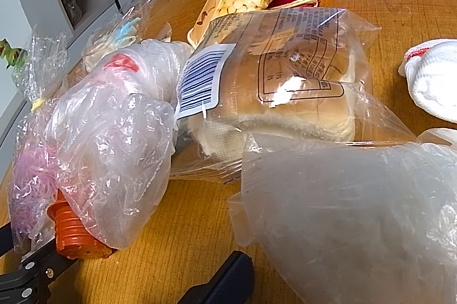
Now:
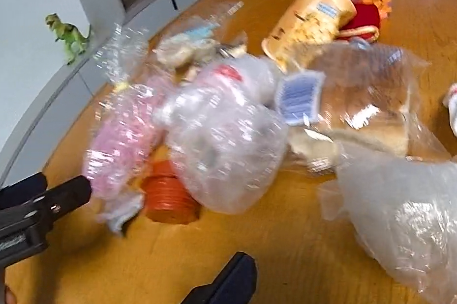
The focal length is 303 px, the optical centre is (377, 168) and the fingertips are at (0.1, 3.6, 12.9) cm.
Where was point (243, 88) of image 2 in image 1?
[137, 80]
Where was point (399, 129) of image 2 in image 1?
[339, 105]
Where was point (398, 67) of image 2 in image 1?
[334, 26]
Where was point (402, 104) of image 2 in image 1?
[342, 74]
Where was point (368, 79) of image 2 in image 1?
[291, 44]
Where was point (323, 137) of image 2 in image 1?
[230, 128]
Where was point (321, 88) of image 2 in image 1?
[226, 62]
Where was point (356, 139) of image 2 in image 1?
[281, 126]
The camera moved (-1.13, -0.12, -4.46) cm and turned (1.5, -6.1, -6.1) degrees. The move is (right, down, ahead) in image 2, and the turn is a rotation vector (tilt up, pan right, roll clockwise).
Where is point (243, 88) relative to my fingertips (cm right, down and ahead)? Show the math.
Same point in image 1: (137, 80)
Lens distortion: too large to triangulate
Depth by eye ≈ 13.9 cm
Right of the camera ≈ -6.8 cm
Down from the camera ≈ -4.1 cm
From the fingertips = (right, down, depth) − fingertips = (-6.8, -4.1, 13.9) − (0.1, 3.6, 12.9) = (-6.9, -7.7, 1.0) cm
Is that point where the fingertips would close? no
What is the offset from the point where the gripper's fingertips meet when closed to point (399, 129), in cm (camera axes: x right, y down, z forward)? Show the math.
Same point in image 1: (339, 105)
Lens distortion: small
Corrected for the turn = (339, 105) rotated by (-1.5, 6.1, 6.1) degrees = (378, 112)
Parallax in x = 378 − 399 = -21 px
Pixels from centre = 378 − 377 = 1 px
Depth = (focal length × move right − pixels from centre × move ahead) / parallax = (303 × (-1.13) − 1 × (-4.46)) / (-21) = (-342.39 − (-4.46)) / (-21) = -337.93 / (-21) = 16.1 cm
Right of the camera = (x − centre x) × depth / focal length = (399 − 377) × 16.1 / 303 = 1.2 cm
Down from the camera = (y − centre y) × depth / focal length = (129 − 168) × 16.1 / 303 = -2.1 cm
From the fingertips = (right, down, depth) − fingertips = (1.2, -2.1, 16.1) − (0.1, 3.6, 12.9) = (1.1, -5.7, 3.2) cm
Is that point where the fingertips would close? no
